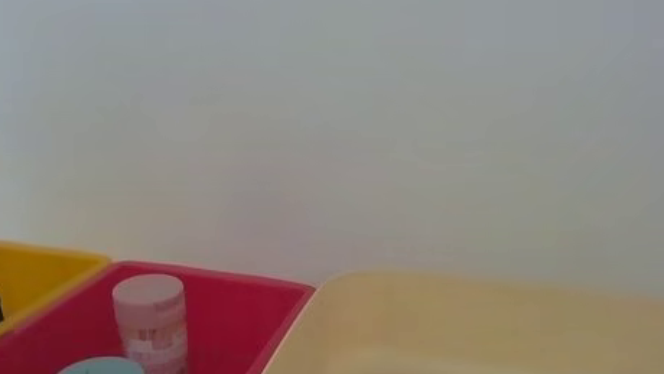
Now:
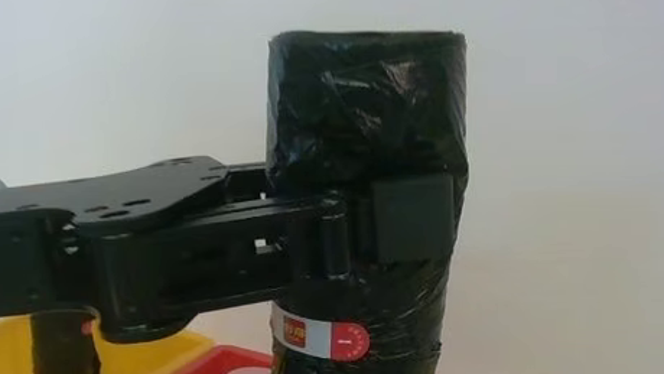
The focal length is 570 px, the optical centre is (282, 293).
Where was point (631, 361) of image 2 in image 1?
[511, 221]
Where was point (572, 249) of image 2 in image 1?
[445, 117]
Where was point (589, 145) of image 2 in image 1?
[448, 7]
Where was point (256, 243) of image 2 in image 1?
moved
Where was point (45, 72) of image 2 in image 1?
out of view
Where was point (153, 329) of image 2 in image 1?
moved
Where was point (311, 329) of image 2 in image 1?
moved
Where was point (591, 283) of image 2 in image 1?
[466, 150]
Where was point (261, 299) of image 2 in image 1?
moved
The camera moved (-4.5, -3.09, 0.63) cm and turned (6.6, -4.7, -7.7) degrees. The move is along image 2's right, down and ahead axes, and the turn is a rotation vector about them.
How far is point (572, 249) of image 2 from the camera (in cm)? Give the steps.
In image 1: (445, 117)
Lens distortion: small
With the camera's turn undone = (445, 117) rotated by (-6.6, 4.7, 7.7) degrees = (510, 209)
Disparity in x = 510 - 572 = -62 px
Pixels from centre = 510 - 282 = 228 px
Depth = (focal length * move right - pixels from centre * move ahead) / disparity = (570 * (-4.5) - 228 * 0.63) / (-62) = (-2565 - 143.64) / (-62) = -2708.64 / (-62) = 43.7 cm
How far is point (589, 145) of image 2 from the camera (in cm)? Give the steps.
In image 1: (448, 7)
Lens distortion: small
With the camera's turn undone = (448, 7) rotated by (-6.6, 4.7, 7.7) degrees = (523, 105)
Disparity in x = 523 - 589 = -66 px
Pixels from centre = 523 - 282 = 241 px
Depth = (focal length * move right - pixels from centre * move ahead) / disparity = (570 * (-4.5) - 241 * 0.63) / (-66) = (-2565 - 151.83) / (-66) = -2716.83 / (-66) = 41.2 cm
